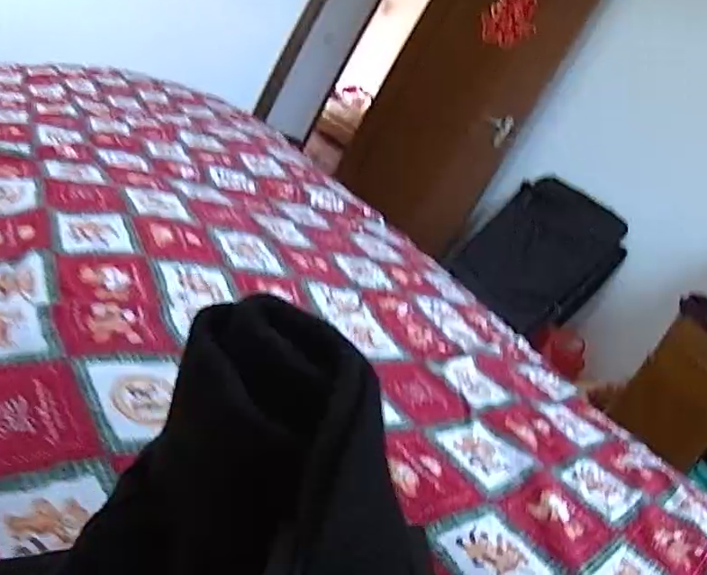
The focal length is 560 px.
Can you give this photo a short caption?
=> A tilted view of a bedroom with a patterned bed and dark fabric in the foreground.
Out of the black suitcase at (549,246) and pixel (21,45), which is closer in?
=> Pixel (21,45) is closer.
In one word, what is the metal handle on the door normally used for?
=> Opening
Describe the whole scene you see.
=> I see a tilted view of a room with a bed covered in a red and white checked fabric with cartoon-like figures, and black fabric in front of it. Beyond the bed, a brown door with a red decoration stands open, and a black suitcase is near the pale wall. Some other items, including something brown and box-like, are at the right side.
